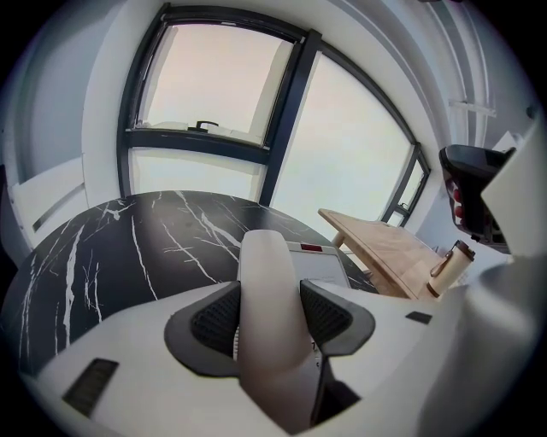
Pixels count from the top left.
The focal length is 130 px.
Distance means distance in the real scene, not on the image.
1. What's the distance between the spot at (313, 154) and the spot at (285, 286)?
92.8 centimeters
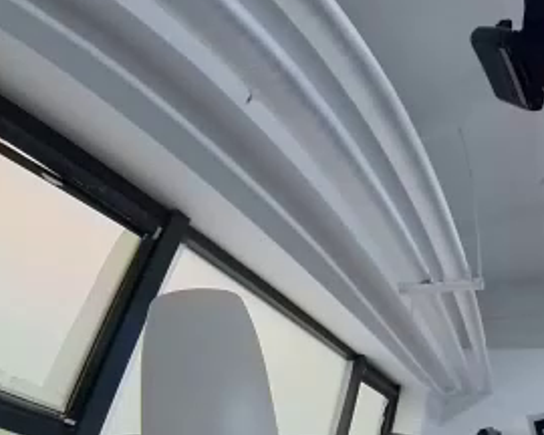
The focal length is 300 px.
2. What's the distance between the spot at (472, 258) and the spot at (478, 137)?
124.8 centimeters
